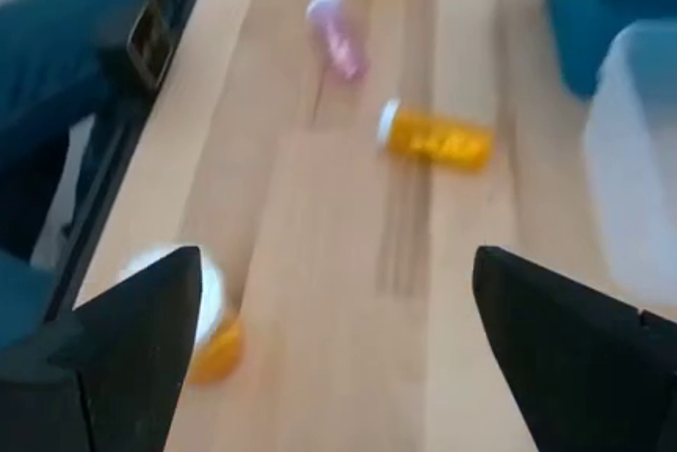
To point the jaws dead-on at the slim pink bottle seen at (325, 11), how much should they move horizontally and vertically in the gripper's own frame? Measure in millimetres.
Move 15 millimetres right and 40 millimetres up.

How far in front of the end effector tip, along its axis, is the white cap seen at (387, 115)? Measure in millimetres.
About 187 millimetres, forward only.

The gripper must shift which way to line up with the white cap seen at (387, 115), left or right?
From what I can see, right.

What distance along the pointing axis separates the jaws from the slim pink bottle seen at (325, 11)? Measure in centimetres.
26.6 centimetres in the pointing direction.

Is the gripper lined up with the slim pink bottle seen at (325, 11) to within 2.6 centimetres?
No.

